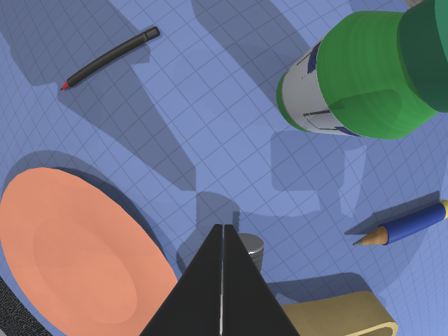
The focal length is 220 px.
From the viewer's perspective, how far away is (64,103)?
0.476ft

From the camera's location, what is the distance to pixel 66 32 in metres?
0.134

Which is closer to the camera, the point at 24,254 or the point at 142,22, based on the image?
the point at 142,22

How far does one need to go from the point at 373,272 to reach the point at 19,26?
1.438ft

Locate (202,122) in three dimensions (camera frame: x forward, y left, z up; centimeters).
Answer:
(14.7, 1.4, 3.0)

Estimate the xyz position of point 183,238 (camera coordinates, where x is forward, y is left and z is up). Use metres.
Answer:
(0.162, 0.030, -0.054)

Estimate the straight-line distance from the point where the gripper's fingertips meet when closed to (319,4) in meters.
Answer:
0.178

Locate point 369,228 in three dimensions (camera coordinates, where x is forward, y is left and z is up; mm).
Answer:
(159, -124, -51)

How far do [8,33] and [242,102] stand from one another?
26.9cm

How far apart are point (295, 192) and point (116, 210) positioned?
12.6cm

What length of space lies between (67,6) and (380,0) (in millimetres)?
276

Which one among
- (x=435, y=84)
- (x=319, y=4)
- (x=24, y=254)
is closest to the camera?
(x=435, y=84)

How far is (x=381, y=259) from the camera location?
0.165 meters

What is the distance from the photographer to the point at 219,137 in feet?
0.486

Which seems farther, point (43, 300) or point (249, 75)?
point (43, 300)

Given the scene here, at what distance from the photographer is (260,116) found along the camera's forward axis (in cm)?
14.5

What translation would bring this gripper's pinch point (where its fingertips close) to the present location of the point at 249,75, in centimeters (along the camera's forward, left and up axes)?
(1.7, -1.7, 10.0)

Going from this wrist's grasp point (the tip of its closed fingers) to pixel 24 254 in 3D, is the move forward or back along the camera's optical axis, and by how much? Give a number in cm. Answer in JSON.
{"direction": "forward", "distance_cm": 4.1}

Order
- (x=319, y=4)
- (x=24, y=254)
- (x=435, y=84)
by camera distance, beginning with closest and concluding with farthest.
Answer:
1. (x=435, y=84)
2. (x=319, y=4)
3. (x=24, y=254)

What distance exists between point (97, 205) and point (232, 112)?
0.117 metres

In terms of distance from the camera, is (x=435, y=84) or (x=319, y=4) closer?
(x=435, y=84)

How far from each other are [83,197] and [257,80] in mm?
149

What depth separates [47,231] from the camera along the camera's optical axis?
0.162 metres

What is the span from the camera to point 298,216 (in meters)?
0.157

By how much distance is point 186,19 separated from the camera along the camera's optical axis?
0.438ft

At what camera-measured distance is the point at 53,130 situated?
14.9 centimetres

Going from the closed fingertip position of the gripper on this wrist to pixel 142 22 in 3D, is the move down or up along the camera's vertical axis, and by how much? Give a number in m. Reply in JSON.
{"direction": "up", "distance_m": 0.146}
